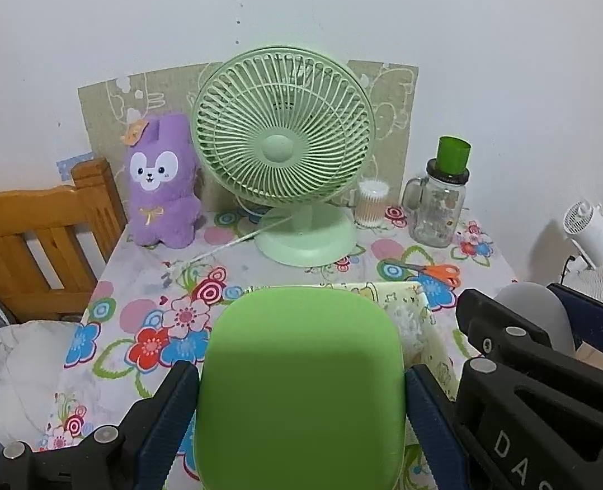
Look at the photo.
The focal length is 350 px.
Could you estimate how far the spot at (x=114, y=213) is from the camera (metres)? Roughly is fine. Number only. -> 0.60
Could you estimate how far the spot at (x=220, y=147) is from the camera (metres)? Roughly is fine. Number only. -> 0.39
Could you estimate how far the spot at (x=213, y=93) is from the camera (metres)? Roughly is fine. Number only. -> 0.35
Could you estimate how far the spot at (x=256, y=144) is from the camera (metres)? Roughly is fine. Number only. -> 0.37
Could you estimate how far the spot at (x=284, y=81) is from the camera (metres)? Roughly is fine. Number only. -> 0.33
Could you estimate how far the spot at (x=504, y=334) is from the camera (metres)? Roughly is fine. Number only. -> 0.09
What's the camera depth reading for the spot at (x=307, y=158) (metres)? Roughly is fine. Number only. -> 0.38
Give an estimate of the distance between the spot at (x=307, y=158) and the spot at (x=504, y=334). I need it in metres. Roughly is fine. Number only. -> 0.32
